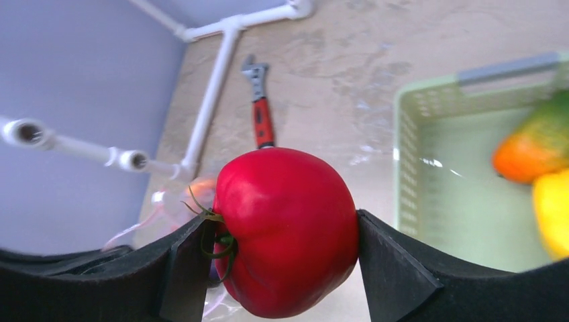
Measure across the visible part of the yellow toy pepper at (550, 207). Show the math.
Actual size ~ 7.5 cm
Opposite edges: (550, 174), (550, 255)
Apparent size = 255 - 174 = 81 px
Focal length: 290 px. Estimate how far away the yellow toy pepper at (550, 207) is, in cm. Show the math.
Distance from the camera = focal length * actual size / apparent size = 290 * 7.5 / 81 = 26.9 cm
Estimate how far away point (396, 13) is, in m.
0.461
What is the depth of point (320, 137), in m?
0.480
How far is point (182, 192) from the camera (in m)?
0.643
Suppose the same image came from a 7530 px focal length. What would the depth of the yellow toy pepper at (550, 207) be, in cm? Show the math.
Distance from the camera = focal length * actual size / apparent size = 7530 * 7.5 / 81 = 697.2 cm
